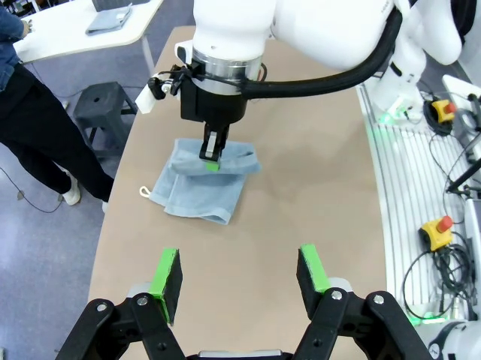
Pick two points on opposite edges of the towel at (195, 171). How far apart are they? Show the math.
True span ≈ 17.6 cm
Edge pixels: (169, 159), (240, 193)
Span in pixels = √((240 − 169)² + (193 − 159)²) = 79 px
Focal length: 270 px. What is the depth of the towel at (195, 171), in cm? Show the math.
Depth = focal length × true span / span in pixels = 270 × 17.6 / 79 = 60.2 cm
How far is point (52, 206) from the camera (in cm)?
148.4
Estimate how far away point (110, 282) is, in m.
0.480
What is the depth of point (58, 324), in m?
1.171
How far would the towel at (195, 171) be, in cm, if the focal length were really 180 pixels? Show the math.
Depth = focal length × true span / span in pixels = 180 × 17.6 / 79 = 40.1 cm
